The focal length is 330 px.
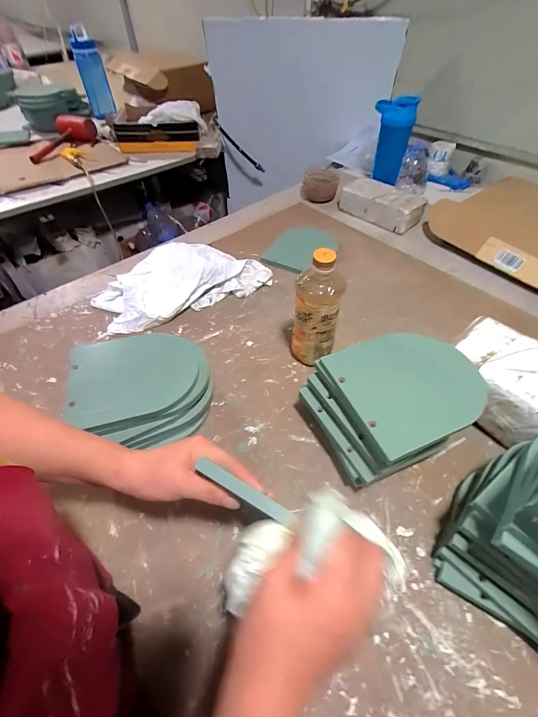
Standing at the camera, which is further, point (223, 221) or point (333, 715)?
point (223, 221)

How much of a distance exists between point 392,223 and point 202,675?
2.988ft

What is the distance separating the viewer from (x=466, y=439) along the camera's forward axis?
480mm

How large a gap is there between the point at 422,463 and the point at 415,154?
0.926 m

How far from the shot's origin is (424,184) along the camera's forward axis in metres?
1.001

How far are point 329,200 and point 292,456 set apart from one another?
2.574 feet

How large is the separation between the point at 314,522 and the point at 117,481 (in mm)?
191

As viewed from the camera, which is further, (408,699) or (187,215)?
(187,215)

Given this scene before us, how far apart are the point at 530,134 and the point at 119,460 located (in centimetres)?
138.9

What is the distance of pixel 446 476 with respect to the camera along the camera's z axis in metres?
0.448

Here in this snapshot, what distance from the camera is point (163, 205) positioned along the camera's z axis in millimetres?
1668

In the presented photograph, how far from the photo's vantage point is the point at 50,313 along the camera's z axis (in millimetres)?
665

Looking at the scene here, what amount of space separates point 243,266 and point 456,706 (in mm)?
694

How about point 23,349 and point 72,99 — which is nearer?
point 23,349

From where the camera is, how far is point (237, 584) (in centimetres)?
25.7

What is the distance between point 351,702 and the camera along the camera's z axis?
30.7 centimetres

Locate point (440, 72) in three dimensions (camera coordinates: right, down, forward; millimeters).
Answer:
(487, -813, 928)

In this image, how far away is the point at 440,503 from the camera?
0.422m

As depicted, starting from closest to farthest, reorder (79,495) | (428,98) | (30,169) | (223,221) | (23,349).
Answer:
(79,495), (23,349), (223,221), (428,98), (30,169)

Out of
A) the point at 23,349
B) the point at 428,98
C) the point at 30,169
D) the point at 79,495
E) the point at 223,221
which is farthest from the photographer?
the point at 30,169

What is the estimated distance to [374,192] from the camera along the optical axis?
874mm

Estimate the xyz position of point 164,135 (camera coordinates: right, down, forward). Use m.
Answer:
(-0.416, -0.892, 1.304)

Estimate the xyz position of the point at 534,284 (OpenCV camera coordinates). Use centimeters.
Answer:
(55.4, -15.4, 68.0)
